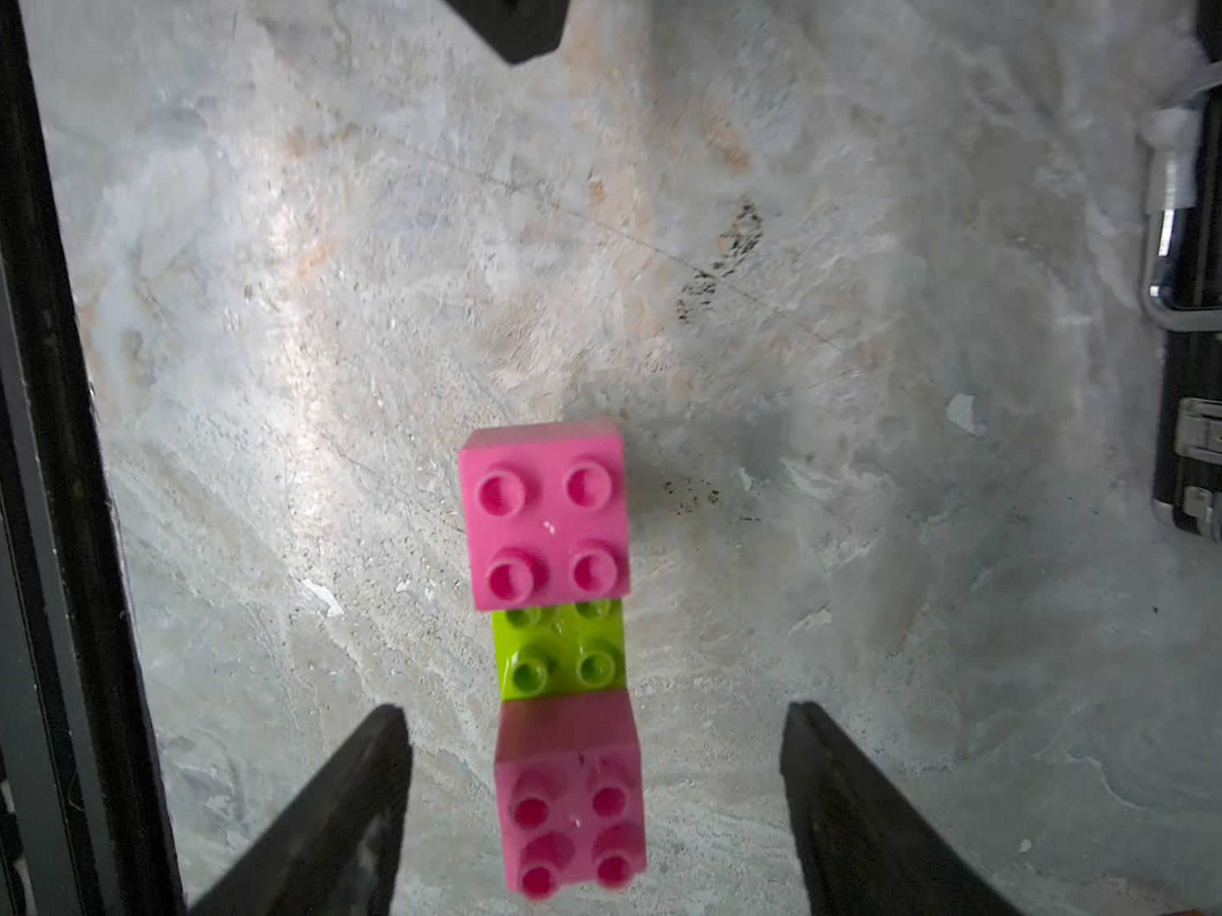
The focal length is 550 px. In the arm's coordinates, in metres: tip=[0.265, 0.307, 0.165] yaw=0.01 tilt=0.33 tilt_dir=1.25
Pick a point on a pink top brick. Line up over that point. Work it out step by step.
Pink top brick: at (571, 811)
Going straight down, the gripper lands at: (574, 628)
Error right in the picture ≈ -0.002 m
Error up in the picture ≈ -0.029 m
Picture right, in the arm's axes = (cos(yaw), sin(yaw)) = (cos(0.01), sin(0.01)) = (1.000, 0.010)
Picture up, in the arm's axes = (-sin(yaw), cos(yaw)) = (-0.010, 1.000)
Move = error right · picture right + error up · picture up = -0.002 · (1.000, 0.010) + (-0.029) · (-0.010, 1.000) = (-0.002, -0.029) m
Goal = tip + move = (0.265, 0.307) + (-0.002, -0.029) = (0.263, 0.278) m
Distance to move = √((-0.002)² + (-0.029)²) = 0.029 m
Lined up to begin with (within 0.02 m)? 0.029 ≥ 0.02, so no
